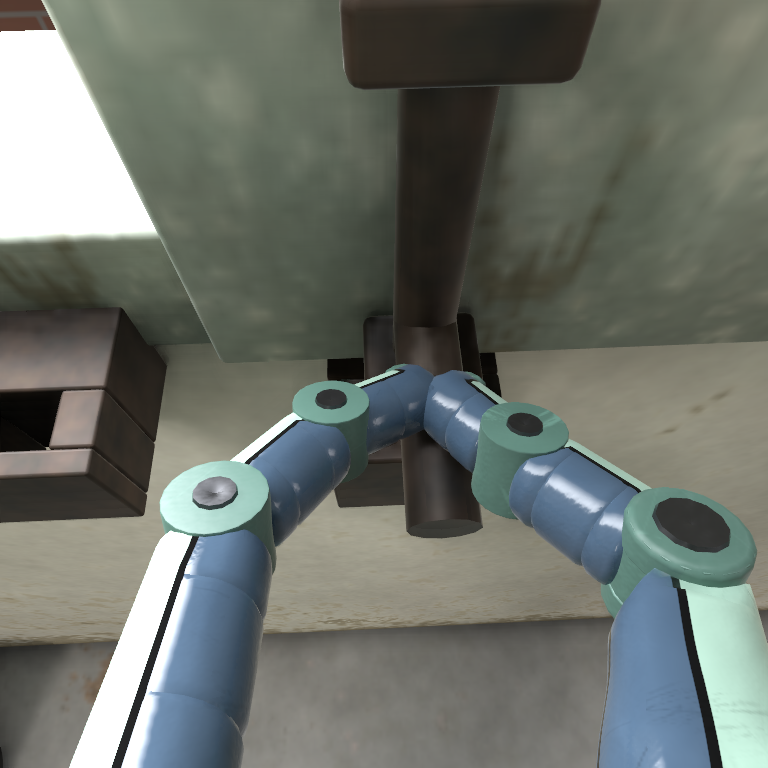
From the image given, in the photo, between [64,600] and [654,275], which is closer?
[654,275]

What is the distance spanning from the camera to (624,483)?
0.066 metres

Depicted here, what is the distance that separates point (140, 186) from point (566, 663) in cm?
109.4

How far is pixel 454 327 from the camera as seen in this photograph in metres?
0.105

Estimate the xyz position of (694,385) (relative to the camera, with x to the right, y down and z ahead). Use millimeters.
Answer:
(120, 1, 223)

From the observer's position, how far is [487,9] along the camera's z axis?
2.03 inches

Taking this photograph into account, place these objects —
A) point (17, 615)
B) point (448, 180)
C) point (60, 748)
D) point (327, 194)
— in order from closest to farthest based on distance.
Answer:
1. point (448, 180)
2. point (327, 194)
3. point (17, 615)
4. point (60, 748)

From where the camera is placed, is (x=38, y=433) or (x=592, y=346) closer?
(x=592, y=346)

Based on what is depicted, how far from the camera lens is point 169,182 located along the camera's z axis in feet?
0.294

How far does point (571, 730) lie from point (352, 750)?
0.359 m

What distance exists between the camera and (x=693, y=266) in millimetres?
114

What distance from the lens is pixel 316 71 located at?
0.245ft

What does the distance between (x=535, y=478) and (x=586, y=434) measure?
20.6 centimetres

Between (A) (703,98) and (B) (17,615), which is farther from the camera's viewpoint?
(B) (17,615)

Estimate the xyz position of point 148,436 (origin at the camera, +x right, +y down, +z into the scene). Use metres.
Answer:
(-0.071, 0.016, 0.174)

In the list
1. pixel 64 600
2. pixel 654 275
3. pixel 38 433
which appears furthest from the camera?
pixel 64 600

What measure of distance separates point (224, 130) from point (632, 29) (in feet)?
0.181

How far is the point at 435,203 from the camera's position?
3.00 inches

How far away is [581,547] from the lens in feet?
0.215

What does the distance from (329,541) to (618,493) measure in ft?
1.239

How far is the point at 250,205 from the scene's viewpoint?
9.5 centimetres

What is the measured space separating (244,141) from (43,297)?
0.324ft

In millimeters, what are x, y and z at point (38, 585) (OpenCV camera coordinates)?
(-312, 182, 522)
